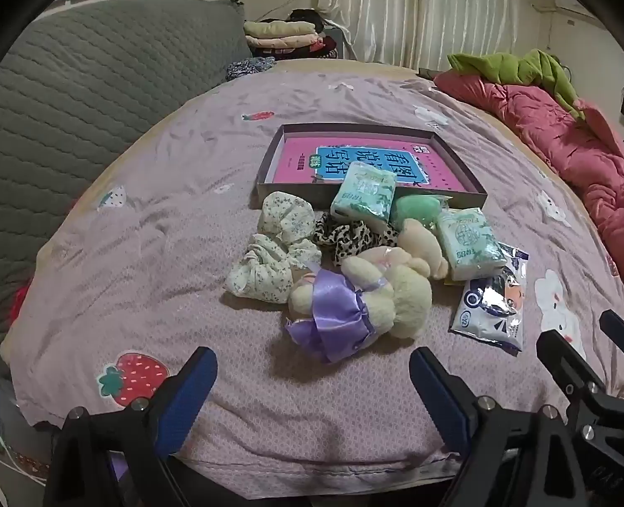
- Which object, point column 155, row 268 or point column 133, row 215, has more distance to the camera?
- Point column 133, row 215.
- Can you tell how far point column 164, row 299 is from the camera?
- About 8.7 in.
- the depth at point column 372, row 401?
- About 6.3 in.
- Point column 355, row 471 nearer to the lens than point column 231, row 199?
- Yes.
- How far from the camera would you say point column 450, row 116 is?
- About 22.8 in.
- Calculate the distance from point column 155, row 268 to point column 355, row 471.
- About 10.7 in.
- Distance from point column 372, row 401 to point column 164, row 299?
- About 8.3 in.
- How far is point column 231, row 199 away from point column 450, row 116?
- About 25.6 in.
